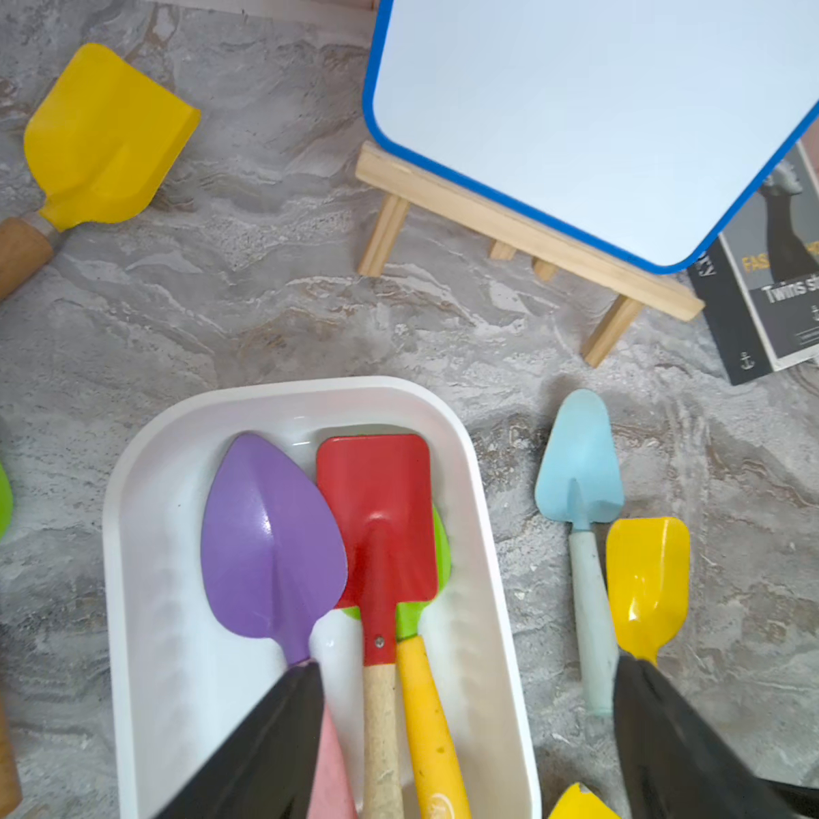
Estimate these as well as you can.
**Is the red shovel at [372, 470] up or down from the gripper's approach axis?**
down

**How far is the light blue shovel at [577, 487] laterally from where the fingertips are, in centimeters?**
7.9 cm to the right

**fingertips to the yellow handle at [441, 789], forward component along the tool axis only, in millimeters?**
65 mm

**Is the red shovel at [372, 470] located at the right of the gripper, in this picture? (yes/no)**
no

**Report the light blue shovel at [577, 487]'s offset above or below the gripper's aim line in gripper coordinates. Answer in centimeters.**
10.2 cm down

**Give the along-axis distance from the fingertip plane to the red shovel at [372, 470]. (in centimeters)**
16.1 cm

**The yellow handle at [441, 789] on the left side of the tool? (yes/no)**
yes

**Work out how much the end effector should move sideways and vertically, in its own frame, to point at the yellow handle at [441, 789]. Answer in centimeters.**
1.3 cm to the left and 17.1 cm down

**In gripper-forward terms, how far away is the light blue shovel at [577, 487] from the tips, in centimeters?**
21.0 cm

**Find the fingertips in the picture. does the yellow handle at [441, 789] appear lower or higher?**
lower

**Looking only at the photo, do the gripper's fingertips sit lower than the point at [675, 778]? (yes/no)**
no

